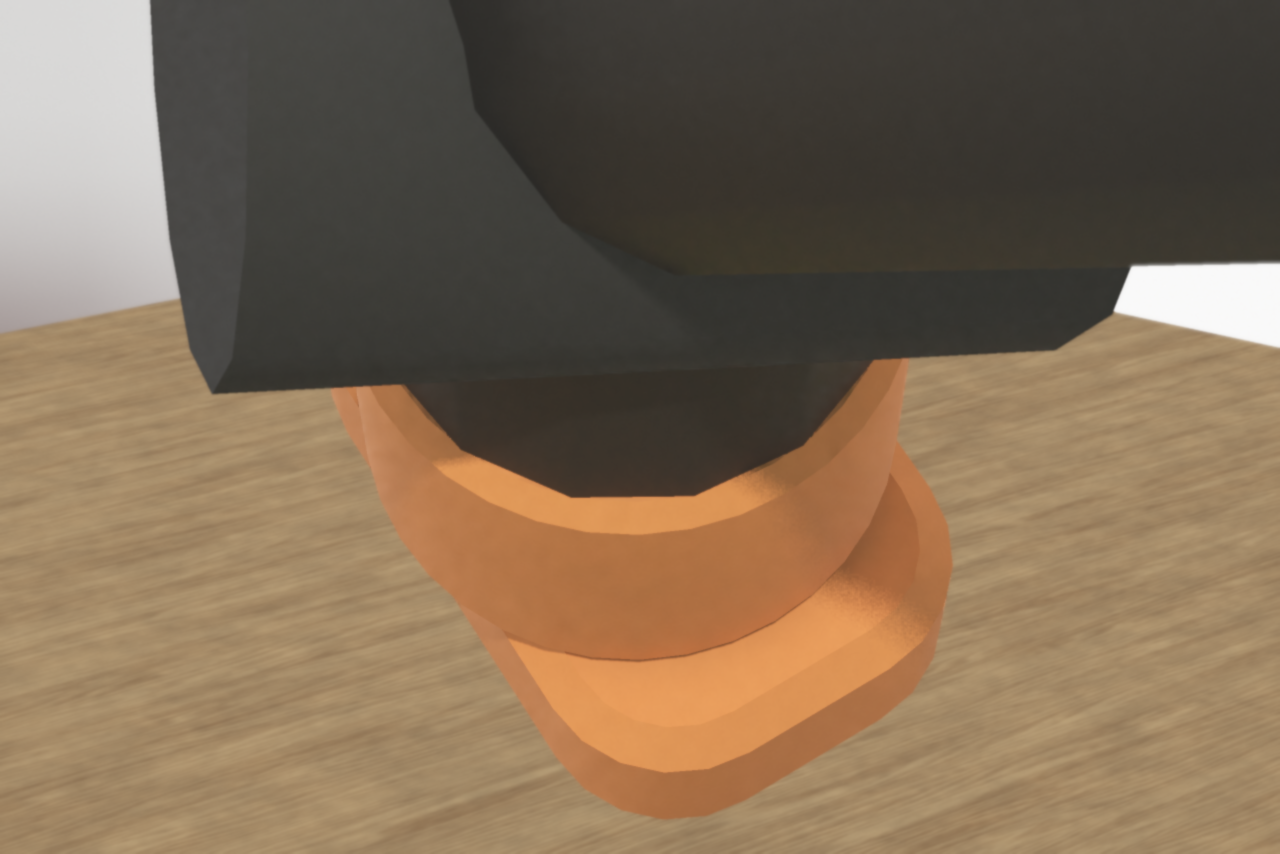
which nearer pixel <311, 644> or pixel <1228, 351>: pixel <311, 644>
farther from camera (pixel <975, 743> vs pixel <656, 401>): pixel <975, 743>
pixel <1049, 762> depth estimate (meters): 3.58
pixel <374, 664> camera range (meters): 3.84
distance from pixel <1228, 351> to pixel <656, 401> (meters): 4.73
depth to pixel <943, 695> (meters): 3.76
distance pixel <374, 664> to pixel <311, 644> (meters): 0.09
